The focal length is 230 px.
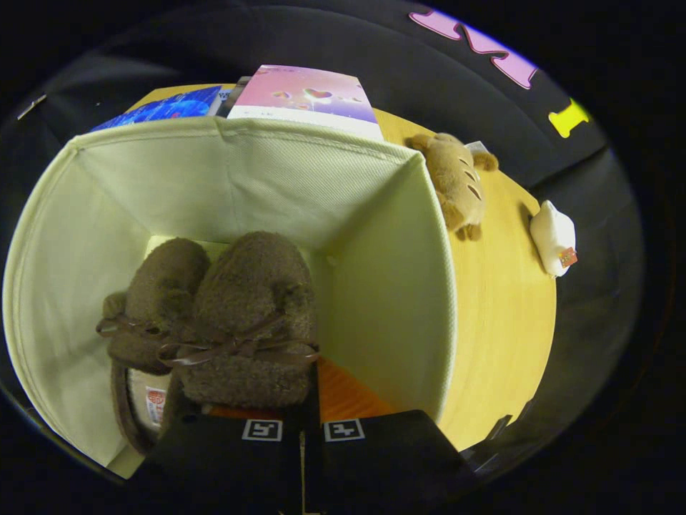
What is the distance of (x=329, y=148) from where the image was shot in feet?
0.30

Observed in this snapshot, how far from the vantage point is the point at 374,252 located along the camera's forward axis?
0.472ft

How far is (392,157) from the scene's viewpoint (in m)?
0.10

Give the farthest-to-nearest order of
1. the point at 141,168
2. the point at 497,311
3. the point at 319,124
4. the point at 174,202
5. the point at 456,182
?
the point at 497,311 → the point at 456,182 → the point at 319,124 → the point at 174,202 → the point at 141,168

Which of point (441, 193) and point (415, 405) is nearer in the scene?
point (415, 405)

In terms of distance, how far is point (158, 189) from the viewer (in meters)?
0.11

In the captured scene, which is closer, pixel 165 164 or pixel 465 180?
pixel 165 164

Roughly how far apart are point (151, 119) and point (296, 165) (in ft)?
0.94

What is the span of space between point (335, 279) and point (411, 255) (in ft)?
0.37

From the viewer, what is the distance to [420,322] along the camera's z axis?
0.325ft

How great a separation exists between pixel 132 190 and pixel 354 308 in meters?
0.18

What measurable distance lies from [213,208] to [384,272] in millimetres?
120

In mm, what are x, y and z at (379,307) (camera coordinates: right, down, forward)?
(22, 34, 135)

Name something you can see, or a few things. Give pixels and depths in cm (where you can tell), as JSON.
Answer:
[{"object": "brown plush toy", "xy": [456, 183], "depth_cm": 29.3}, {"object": "wooden desk", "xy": [499, 300], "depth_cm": 34.2}, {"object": "open fabric storage box", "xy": [384, 285], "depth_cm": 13.1}, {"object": "white plush toy", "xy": [552, 236]}]

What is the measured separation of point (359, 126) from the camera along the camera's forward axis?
21.0cm

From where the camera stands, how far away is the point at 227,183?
4.46 inches

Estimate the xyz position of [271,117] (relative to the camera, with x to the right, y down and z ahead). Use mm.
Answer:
(-61, -155, 179)

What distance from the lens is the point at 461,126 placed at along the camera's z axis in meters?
0.47
